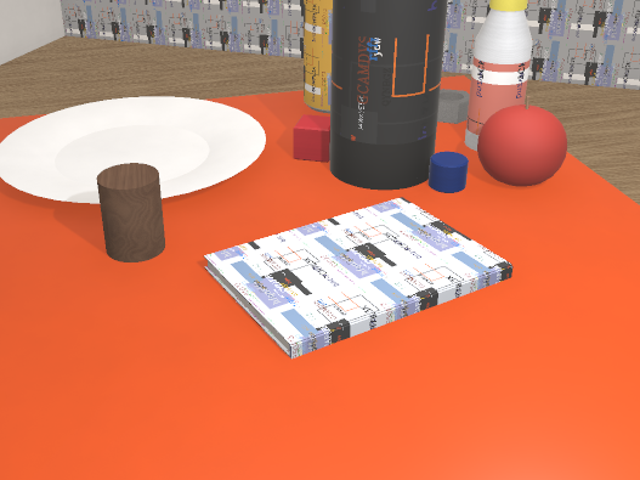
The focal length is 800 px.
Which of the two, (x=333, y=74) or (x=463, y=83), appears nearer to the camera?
(x=333, y=74)

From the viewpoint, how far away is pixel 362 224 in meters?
0.591

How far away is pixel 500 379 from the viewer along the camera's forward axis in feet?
1.503

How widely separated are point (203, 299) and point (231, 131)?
262 millimetres

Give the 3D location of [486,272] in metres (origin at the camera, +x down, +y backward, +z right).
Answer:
(0.021, -0.536, 0.107)

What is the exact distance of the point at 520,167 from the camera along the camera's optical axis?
637 mm

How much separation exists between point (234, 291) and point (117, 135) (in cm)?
29.9

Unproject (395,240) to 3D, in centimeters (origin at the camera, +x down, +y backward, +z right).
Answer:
(0.0, -57.1, 5.2)

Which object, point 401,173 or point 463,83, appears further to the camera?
point 463,83

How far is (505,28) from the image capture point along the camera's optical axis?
2.225ft

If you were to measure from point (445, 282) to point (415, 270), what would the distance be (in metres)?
0.022

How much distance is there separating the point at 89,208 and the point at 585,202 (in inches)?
15.35

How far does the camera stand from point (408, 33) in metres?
0.600

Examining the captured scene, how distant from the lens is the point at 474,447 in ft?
1.352

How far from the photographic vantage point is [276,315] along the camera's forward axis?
1.605 feet

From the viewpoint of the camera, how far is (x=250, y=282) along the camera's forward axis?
52.0cm
